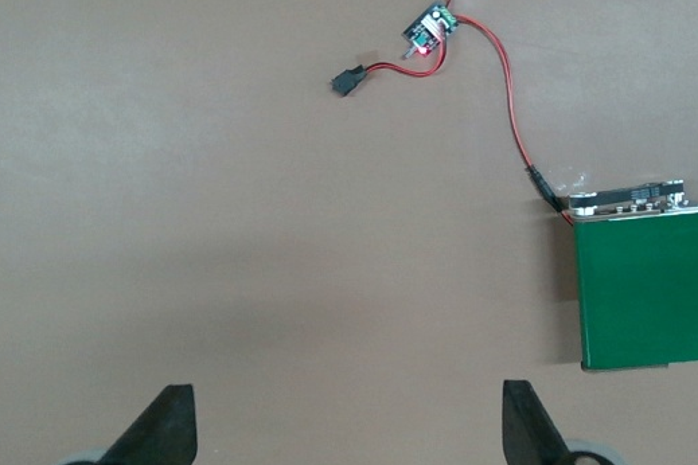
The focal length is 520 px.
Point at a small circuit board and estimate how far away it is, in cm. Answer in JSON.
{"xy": [436, 23], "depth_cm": 54.4}
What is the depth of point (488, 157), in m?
0.567
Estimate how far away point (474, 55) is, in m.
0.556
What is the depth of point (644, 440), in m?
0.593
